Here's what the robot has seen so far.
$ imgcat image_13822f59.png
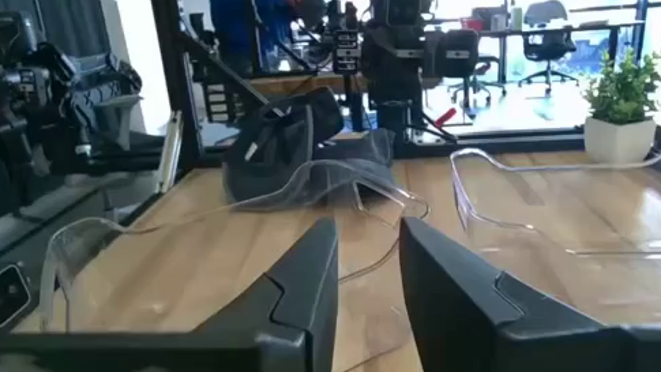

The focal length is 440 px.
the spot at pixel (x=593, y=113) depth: 65.4 cm
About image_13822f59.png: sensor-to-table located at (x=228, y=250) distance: 51.5 cm
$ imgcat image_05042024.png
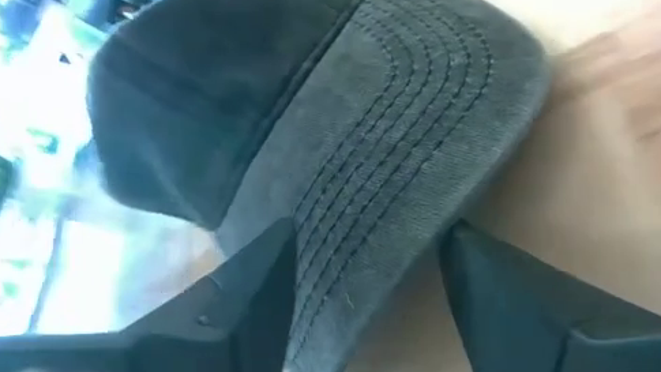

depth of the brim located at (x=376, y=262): 12.0 cm
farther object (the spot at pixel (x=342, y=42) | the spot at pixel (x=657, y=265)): the spot at pixel (x=342, y=42)
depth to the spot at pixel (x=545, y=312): 6.5 cm
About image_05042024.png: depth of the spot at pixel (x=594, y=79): 12.4 cm
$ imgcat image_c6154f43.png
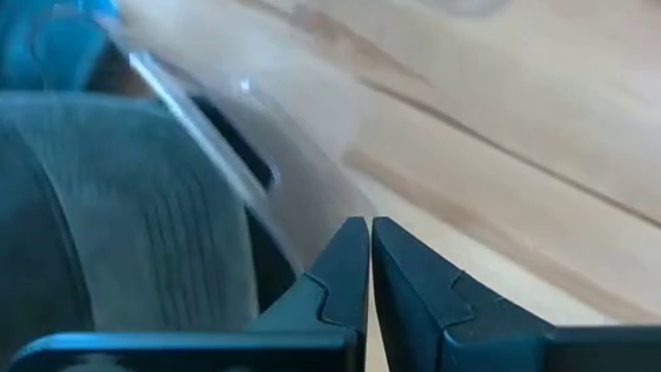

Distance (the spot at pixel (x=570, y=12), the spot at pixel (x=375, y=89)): 9.5 cm
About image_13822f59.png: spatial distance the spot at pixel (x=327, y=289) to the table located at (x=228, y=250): 46.0 cm
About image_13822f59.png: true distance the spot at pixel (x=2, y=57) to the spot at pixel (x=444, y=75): 65.8 cm
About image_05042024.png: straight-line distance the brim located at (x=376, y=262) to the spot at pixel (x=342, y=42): 7.9 cm
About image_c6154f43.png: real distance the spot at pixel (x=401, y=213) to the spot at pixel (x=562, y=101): 9.1 cm
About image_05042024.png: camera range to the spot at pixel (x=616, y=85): 11.9 cm
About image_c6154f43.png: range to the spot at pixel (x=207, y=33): 27.1 cm
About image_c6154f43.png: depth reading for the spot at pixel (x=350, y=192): 24.1 cm
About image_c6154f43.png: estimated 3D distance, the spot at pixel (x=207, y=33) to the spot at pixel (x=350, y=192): 13.4 cm
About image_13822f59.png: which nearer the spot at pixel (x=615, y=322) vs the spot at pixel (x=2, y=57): the spot at pixel (x=615, y=322)
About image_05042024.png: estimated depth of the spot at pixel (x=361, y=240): 12.3 cm
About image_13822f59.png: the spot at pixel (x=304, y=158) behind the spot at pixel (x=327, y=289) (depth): 52.7 cm
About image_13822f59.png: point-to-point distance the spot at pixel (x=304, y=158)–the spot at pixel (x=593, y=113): 43.9 cm
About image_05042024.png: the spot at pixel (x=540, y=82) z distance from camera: 11.4 cm
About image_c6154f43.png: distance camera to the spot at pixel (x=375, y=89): 23.0 cm
